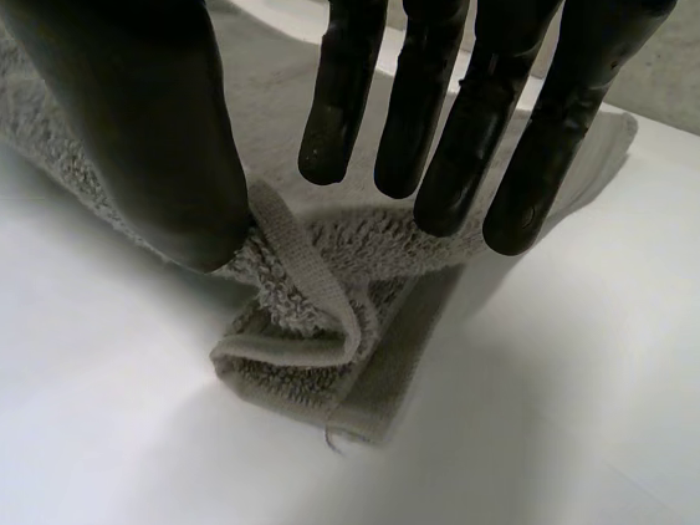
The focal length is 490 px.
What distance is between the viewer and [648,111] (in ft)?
1.869

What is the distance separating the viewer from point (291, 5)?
773 millimetres

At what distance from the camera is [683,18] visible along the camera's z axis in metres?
0.519

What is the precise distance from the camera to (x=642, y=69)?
0.560 meters

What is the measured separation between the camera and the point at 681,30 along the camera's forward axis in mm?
523

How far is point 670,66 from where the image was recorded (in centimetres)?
54.0

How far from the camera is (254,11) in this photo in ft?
2.248
